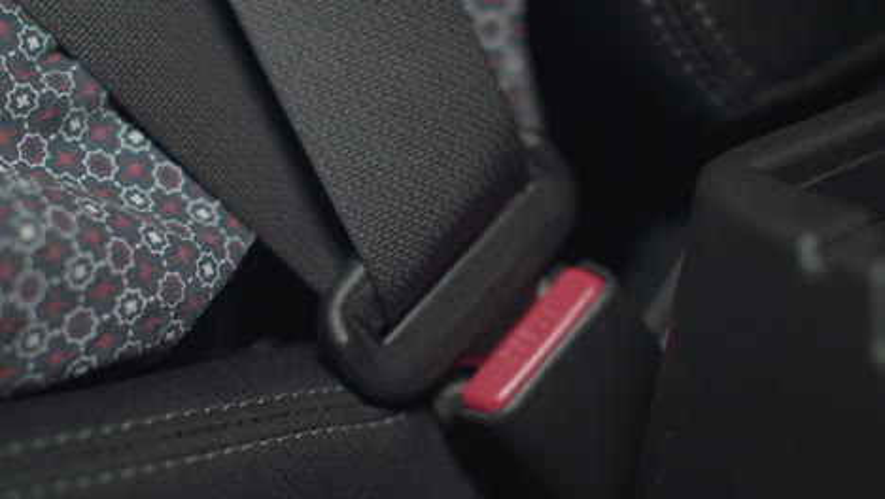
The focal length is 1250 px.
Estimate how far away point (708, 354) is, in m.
0.20
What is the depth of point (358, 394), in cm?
24.2
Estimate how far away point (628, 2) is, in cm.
23.9
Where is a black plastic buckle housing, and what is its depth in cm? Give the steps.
Pixel: (452, 295)
Edges: (348, 382), (573, 195)
Size in pixels = sqrt((573 - 348)^2 + (382 - 195)^2) = 293 px
Real size ≈ 5.8 cm
Distance = focal length * real size / size in pixels = 1250 * 5.8 / 293 = 24.7 cm
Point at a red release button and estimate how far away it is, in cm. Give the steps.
Pixel: (532, 339)
Edges: (471, 407), (590, 273)
Size in pixels = sqrt((590 - 471)^2 + (407 - 273)^2) = 179 px
Real size ≈ 3.6 cm
Distance = focal length * real size / size in pixels = 1250 * 3.6 / 179 = 25.1 cm
